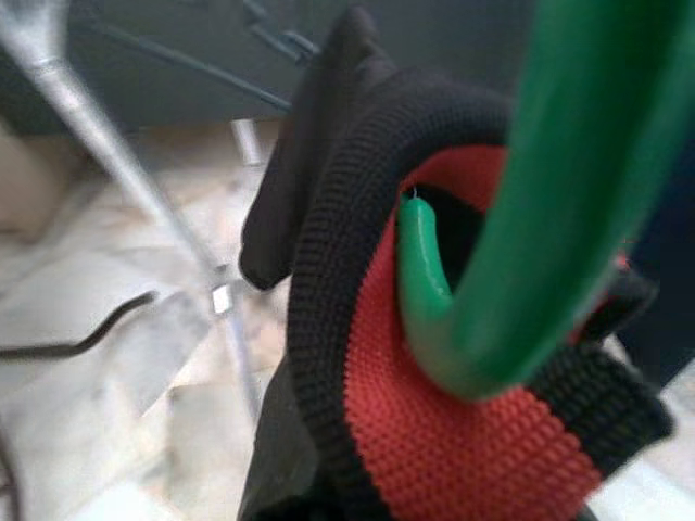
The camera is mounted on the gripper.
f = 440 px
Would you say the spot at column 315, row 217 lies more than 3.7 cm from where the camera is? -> Yes.
